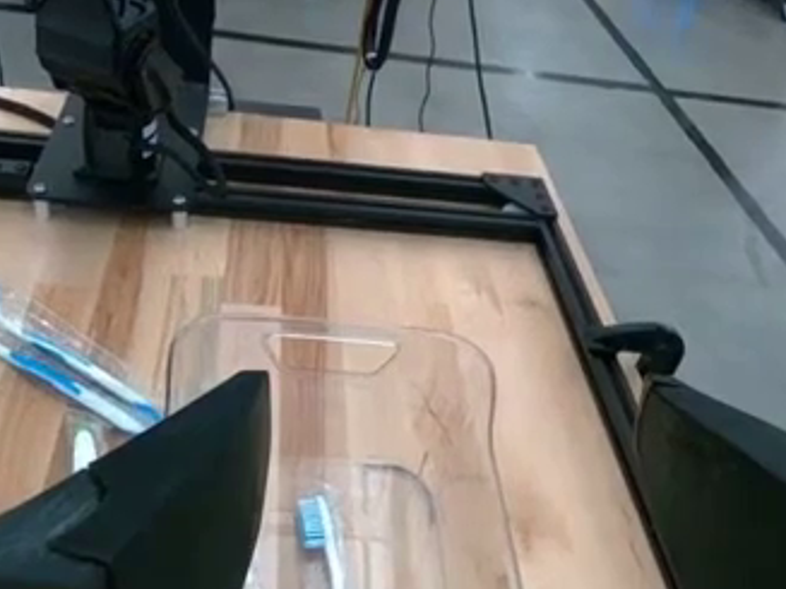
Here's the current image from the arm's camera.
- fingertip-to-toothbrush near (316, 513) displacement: 2 inches to the left, then 9 inches down, then 11 inches forward
